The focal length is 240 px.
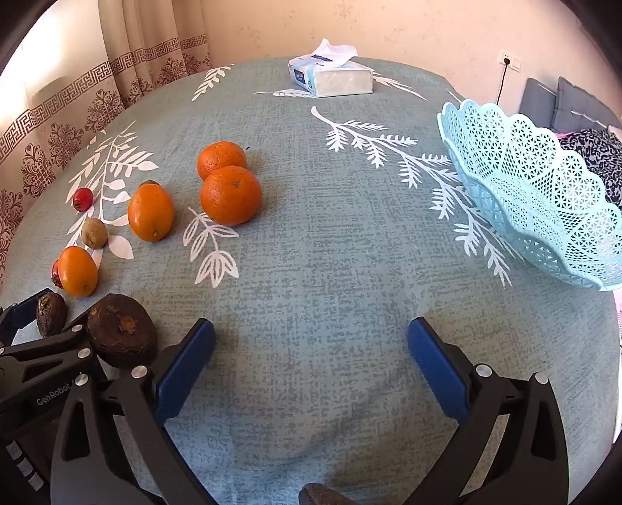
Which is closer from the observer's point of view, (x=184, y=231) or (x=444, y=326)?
(x=444, y=326)

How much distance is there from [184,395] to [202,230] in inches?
4.33

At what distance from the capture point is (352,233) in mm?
143

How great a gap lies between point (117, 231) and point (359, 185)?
20.6 centimetres

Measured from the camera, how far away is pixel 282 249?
0.457ft

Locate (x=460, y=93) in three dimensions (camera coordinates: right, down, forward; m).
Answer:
(0.791, -0.843, 0.836)

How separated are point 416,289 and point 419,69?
522mm

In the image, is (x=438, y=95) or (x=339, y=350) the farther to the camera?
(x=438, y=95)

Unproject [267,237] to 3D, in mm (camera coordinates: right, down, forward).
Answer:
(-25, -11, 145)

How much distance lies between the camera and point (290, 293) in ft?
0.402

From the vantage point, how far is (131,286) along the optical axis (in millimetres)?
127

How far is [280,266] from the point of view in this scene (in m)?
0.132

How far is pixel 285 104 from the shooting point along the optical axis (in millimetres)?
265

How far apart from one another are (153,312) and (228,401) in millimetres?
70

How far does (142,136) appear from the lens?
0.265 meters

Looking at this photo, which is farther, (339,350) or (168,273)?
(168,273)

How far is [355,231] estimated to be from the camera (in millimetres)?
144
